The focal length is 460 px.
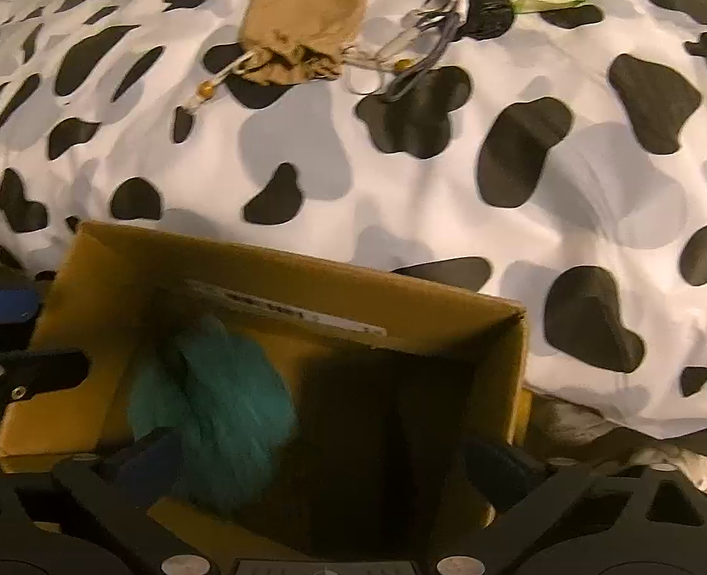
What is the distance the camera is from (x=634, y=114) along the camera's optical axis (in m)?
0.232

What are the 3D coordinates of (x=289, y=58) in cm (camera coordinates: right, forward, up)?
(-3.8, 27.2, 14.6)

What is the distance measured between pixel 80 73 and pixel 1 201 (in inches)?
5.44

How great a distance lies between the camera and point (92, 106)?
12.46 inches

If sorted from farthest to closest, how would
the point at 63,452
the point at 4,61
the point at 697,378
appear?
1. the point at 4,61
2. the point at 63,452
3. the point at 697,378

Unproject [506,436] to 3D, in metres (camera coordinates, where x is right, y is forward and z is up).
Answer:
(0.061, 0.170, -0.057)

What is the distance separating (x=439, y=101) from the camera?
0.850 ft

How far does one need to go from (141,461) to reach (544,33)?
340mm

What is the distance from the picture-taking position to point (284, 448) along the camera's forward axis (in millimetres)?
270

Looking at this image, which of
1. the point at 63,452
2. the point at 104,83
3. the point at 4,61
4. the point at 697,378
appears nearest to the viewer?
the point at 697,378

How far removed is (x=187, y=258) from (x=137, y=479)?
174mm

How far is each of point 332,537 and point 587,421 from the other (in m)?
0.184

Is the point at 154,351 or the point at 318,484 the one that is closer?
the point at 318,484

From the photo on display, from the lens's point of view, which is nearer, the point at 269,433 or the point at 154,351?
the point at 269,433

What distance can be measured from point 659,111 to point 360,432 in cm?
27.6

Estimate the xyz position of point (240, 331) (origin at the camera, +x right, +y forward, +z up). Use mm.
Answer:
(-74, 301, -28)

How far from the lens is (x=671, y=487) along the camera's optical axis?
0.232ft

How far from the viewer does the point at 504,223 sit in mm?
244

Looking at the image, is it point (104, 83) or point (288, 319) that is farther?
point (104, 83)

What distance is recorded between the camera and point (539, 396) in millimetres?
288

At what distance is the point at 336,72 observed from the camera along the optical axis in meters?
0.276

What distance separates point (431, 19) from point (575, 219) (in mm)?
165

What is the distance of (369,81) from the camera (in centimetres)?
27.6
